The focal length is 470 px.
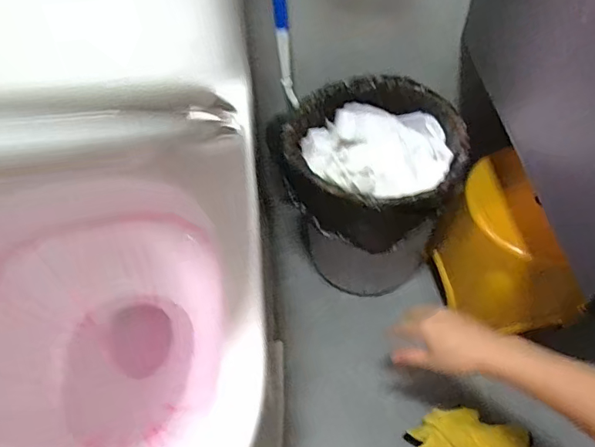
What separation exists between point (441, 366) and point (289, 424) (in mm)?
330

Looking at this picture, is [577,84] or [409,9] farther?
[409,9]

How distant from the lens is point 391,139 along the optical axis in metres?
0.732

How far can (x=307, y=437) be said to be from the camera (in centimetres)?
71.7

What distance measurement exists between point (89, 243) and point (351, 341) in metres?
0.432

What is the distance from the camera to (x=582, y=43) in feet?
1.521

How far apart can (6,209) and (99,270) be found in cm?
12.0

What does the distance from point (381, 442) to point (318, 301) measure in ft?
0.854

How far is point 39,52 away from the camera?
50.3 cm

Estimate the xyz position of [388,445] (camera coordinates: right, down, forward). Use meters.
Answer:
(0.144, 0.349, 0.695)

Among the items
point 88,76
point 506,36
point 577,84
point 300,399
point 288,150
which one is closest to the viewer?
point 577,84

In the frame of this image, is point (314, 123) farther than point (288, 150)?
Yes

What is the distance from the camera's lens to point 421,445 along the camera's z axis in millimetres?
654

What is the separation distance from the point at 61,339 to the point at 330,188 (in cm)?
38.2

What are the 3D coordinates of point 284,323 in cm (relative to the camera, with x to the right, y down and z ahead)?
(-2.3, 17.9, 82.0)

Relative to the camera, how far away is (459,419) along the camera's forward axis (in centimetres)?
63.7

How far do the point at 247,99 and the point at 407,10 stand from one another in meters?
0.315

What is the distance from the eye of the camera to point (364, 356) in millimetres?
774

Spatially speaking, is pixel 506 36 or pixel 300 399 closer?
pixel 506 36

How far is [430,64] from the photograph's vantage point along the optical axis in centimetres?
78.1

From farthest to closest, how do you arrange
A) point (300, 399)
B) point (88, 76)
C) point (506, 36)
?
1. point (300, 399)
2. point (506, 36)
3. point (88, 76)

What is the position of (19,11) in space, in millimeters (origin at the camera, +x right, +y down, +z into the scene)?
(-260, -195, 492)

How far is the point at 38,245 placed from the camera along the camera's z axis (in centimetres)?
58.6
